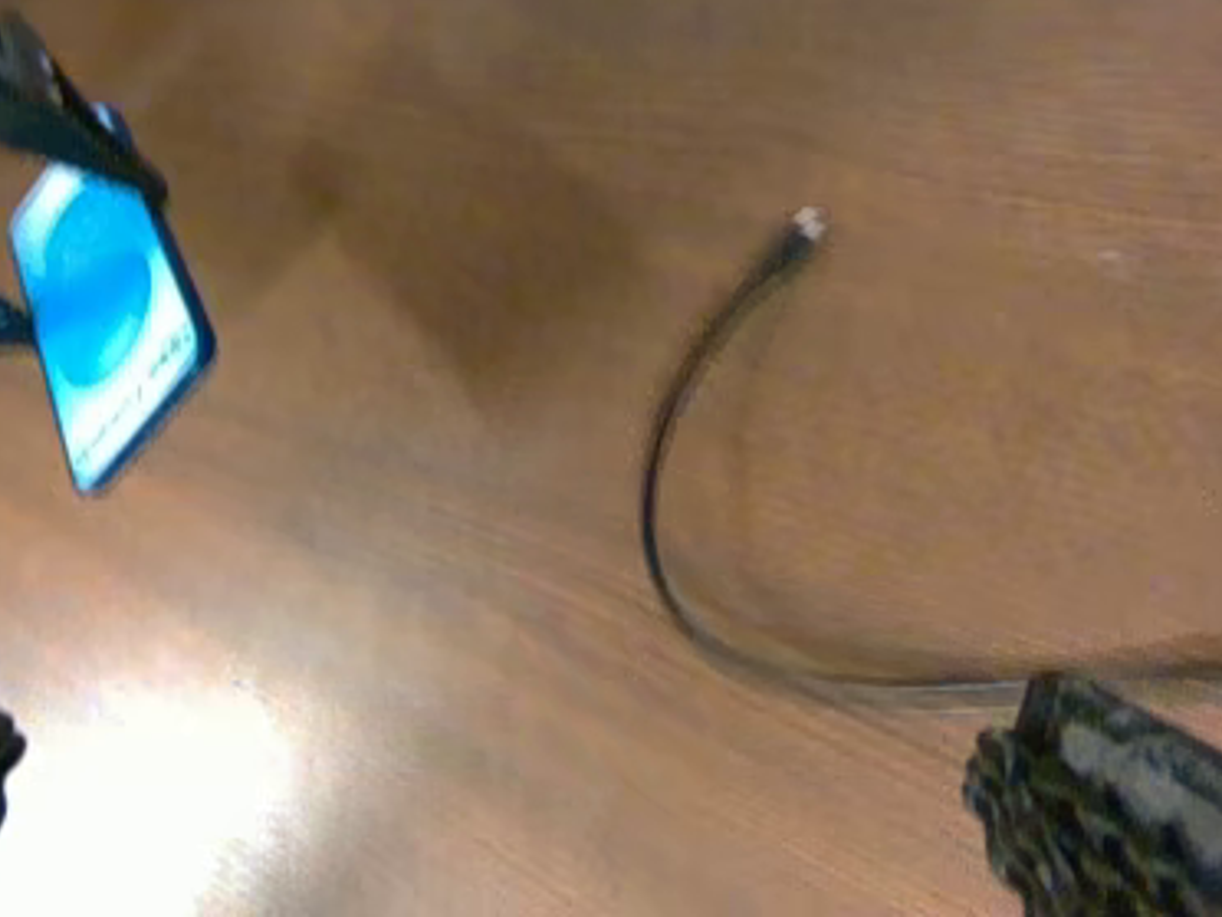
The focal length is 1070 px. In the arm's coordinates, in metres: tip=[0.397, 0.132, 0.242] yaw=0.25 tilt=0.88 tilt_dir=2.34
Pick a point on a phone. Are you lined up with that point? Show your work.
Phone: pixel (129, 343)
Where the gripper would land, going straight down: (971, 681)
Gap right in the picture ~ -0.245 m
Gap up in the picture ~ 0.110 m
Picture right, in the arm's axes = (cos(yaw), sin(yaw)) = (cos(0.25), sin(0.25)) = (0.969, 0.247)
Picture up, in the arm's axes = (-sin(yaw), cos(yaw)) = (-0.247, 0.969)
Move = gap right * picture right + gap up * picture up = -0.245 * (0.969, 0.247) + 0.110 * (-0.247, 0.969) = (-0.265, 0.046) m
Target = tip + move = (0.397, 0.132) + (-0.265, 0.046) = (0.132, 0.178) m
Distance to move = sqrt((-0.265)**2 + 0.046**2) = 0.269 m
Lined up (within 0.02 m)? 0.269 >= 0.02, so no
